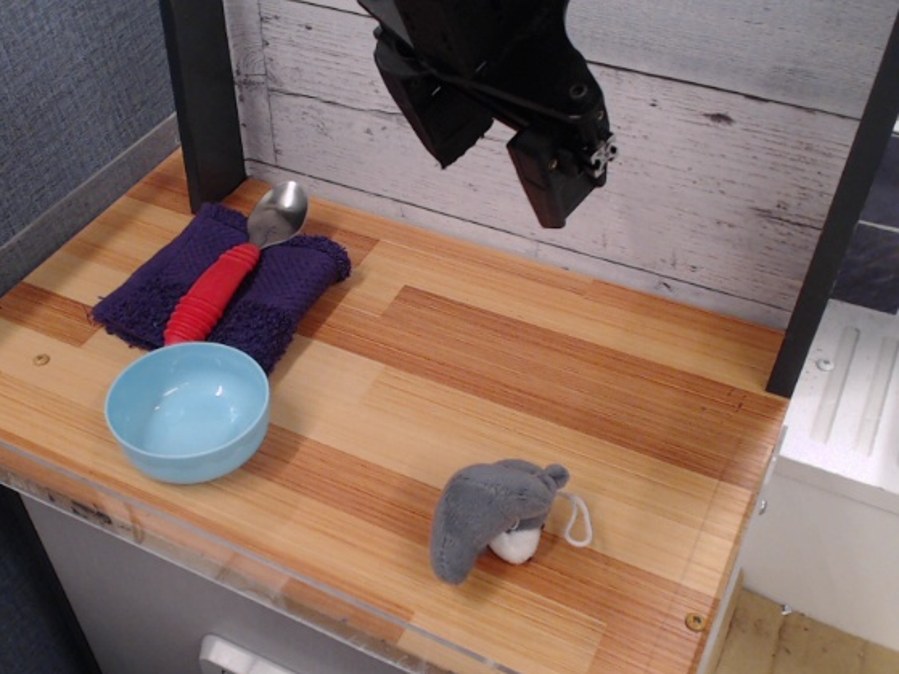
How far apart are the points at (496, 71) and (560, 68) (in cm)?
1.9
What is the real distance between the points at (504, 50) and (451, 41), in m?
0.021
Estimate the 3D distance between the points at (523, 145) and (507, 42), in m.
0.030
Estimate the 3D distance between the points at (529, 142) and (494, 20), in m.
0.036
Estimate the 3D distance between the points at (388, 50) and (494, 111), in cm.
4.4
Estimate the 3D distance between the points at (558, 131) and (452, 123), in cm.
7.4
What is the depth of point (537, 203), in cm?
31.7
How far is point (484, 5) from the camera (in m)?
0.270
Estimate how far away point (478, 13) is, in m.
0.270
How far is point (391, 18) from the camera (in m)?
0.309
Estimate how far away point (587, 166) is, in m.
0.288
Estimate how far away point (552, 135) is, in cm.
28.5
